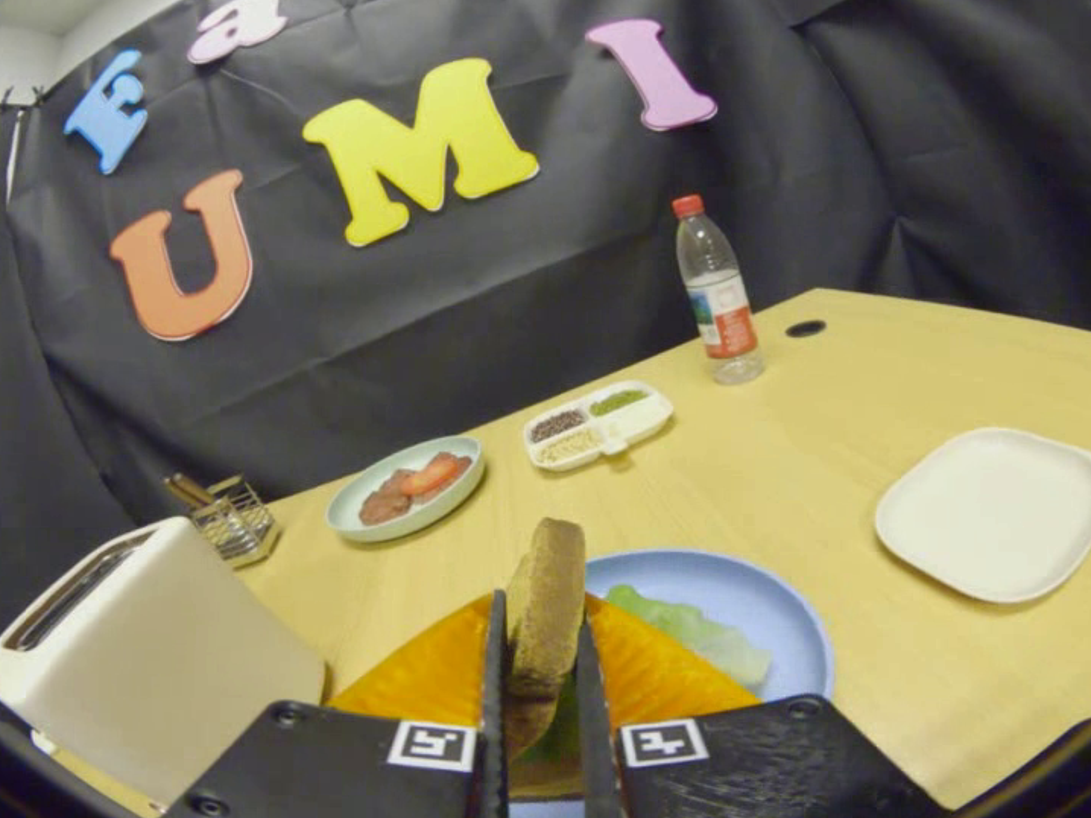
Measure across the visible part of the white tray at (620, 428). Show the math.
Physical size ~ 17.0 cm
Edge pixels: (528, 453), (665, 398)
Apparent size = sqrt((665 - 528)**2 + (453 - 398)**2) = 148 px
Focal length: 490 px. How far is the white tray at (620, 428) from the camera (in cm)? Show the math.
Distance from the camera = focal length * physical size / apparent size = 490 * 17.0 / 148 = 56.3 cm
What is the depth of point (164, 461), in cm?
74.0
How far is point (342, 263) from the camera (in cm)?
76.4
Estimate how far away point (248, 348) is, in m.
0.755
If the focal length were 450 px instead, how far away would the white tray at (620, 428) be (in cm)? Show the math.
Distance from the camera = focal length * physical size / apparent size = 450 * 17.0 / 148 = 51.7 cm
